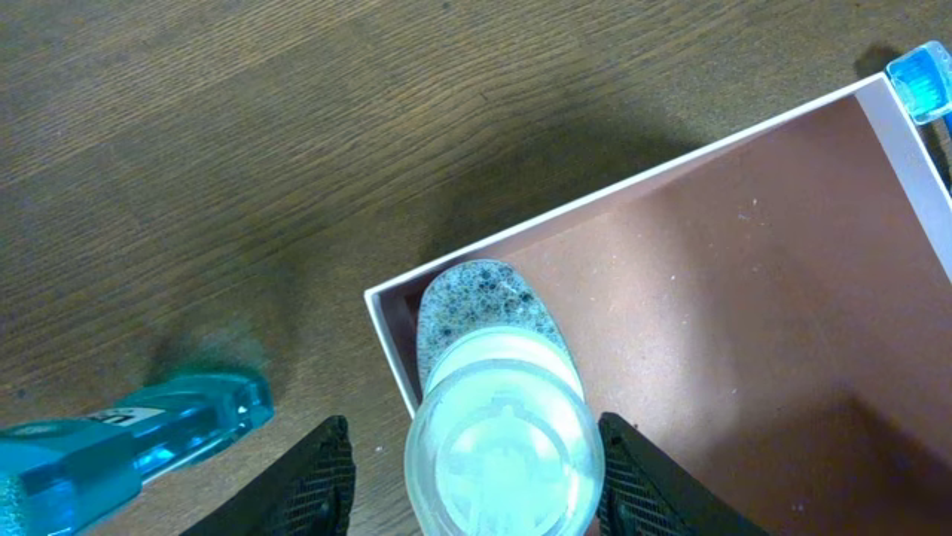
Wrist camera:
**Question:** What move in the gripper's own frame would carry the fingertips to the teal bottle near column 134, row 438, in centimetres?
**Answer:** 10.9 centimetres left / 4.4 centimetres down / 4.3 centimetres forward

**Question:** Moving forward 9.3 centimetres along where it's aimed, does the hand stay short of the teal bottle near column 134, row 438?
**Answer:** no

